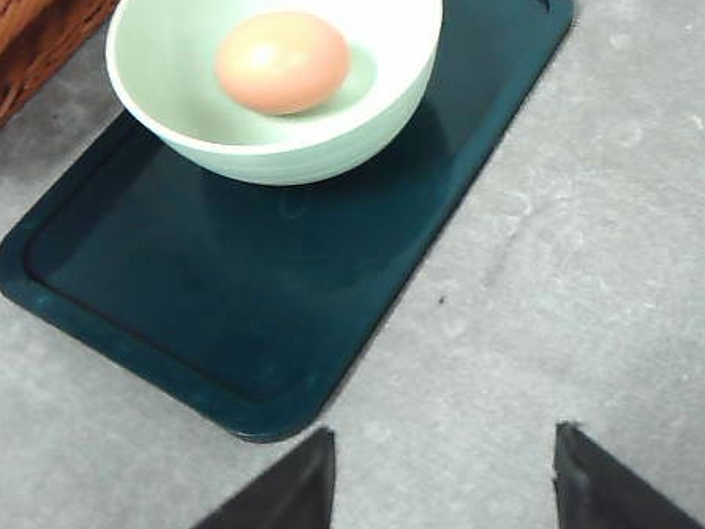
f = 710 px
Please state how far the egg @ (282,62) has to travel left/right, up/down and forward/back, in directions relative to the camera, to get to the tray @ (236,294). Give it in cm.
Left 1.9 cm, down 9.7 cm, back 0.2 cm
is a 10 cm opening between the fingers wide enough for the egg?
Yes
